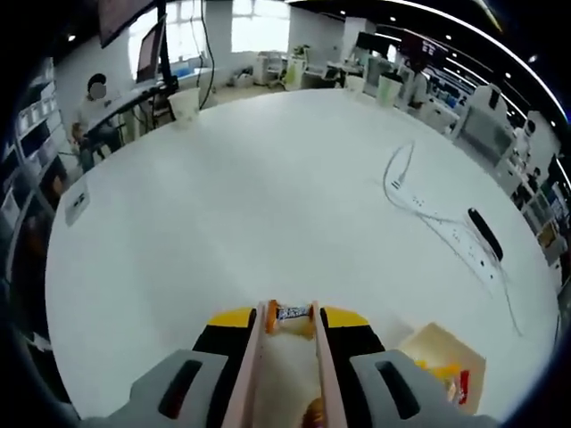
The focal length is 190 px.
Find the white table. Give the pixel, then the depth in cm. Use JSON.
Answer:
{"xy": [268, 196], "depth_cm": 21.5}

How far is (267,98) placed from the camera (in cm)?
47.4

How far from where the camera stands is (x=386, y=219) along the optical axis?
0.204 metres

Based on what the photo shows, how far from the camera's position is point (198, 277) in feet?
0.491

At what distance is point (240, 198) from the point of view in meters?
0.211

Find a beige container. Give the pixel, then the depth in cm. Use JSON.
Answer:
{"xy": [430, 339], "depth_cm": 9.4}

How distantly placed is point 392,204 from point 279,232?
15.2cm

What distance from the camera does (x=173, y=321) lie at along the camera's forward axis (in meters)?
0.121

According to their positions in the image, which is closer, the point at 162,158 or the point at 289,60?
the point at 162,158

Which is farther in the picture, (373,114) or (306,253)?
(373,114)

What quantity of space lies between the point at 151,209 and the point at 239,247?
5.34 inches

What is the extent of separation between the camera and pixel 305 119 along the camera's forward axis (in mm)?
370

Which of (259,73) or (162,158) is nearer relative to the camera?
(162,158)

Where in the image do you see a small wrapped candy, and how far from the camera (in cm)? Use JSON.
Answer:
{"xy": [291, 313], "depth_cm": 13.0}

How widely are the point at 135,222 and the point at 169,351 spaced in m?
0.161

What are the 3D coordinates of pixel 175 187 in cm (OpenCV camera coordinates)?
(-15.3, -4.5, 21.9)

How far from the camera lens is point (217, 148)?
0.280m

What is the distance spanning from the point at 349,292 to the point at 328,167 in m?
0.176

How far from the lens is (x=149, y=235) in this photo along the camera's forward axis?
0.559 ft

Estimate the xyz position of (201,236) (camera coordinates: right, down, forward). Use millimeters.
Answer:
(-88, 16, 176)

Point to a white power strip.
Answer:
(464, 241)
